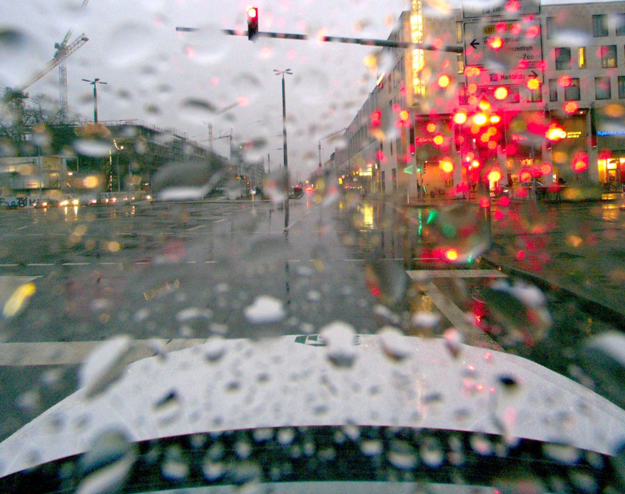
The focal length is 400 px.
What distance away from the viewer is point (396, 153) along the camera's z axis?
49.7 m

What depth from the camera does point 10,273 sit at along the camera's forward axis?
23.1ft

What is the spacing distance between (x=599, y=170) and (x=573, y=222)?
3917 centimetres

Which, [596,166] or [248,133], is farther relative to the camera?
[596,166]

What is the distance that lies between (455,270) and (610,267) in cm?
236

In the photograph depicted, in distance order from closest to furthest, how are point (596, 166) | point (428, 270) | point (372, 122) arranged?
point (428, 270) < point (596, 166) < point (372, 122)

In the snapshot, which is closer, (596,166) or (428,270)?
(428,270)

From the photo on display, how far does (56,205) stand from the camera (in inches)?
2336

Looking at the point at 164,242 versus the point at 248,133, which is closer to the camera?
the point at 164,242

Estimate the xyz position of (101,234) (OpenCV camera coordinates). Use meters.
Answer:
(-6.83, -0.47, 13.19)

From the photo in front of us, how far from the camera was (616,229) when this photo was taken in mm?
10356

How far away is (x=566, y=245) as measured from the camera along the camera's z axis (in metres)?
8.68

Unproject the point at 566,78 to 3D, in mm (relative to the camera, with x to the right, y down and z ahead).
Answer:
(6497, -4210, 9439)

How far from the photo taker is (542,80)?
382 inches

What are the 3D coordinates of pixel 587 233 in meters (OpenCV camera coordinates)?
(7.12, -0.37, 10.16)

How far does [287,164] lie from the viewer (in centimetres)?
4508

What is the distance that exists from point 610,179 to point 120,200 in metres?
59.6

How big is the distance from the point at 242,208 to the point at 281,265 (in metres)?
32.9

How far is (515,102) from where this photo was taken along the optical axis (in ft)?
138

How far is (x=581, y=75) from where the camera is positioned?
9216 mm

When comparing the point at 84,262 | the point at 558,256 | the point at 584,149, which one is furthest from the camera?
the point at 584,149

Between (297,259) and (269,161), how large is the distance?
3221cm

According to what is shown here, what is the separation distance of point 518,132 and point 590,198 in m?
26.4
